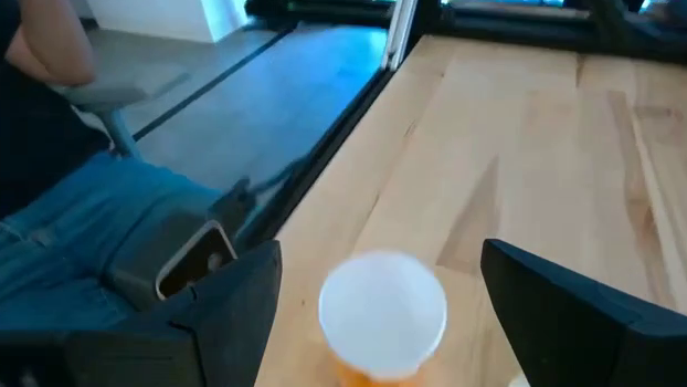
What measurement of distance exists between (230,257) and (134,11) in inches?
128.91

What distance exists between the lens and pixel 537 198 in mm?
246

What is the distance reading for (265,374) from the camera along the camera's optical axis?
0.17 m

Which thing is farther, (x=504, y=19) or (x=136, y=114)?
(x=136, y=114)

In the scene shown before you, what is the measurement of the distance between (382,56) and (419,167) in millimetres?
193

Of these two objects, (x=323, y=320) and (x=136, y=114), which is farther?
(x=136, y=114)

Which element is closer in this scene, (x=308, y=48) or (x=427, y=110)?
(x=427, y=110)

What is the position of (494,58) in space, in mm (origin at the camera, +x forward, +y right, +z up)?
(412, 177, 159)

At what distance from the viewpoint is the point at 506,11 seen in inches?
18.11

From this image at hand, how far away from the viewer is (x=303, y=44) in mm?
2518

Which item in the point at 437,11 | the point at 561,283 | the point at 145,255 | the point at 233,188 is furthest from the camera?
the point at 437,11

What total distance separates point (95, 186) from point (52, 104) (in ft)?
0.49

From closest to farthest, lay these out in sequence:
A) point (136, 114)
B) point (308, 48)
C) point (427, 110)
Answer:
point (427, 110) < point (136, 114) < point (308, 48)

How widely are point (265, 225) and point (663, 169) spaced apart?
0.970 feet

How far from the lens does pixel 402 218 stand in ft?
0.79

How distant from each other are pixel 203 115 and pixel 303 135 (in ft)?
1.98

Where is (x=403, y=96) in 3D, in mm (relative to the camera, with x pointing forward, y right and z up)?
(357, 61, 97)

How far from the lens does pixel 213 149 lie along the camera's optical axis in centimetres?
168.2

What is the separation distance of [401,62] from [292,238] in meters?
0.28

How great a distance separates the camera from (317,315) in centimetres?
19.3

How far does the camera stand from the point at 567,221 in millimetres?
230

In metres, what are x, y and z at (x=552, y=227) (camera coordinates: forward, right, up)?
(0.227, 0.136, -0.022)

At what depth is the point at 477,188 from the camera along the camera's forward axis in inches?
10.12
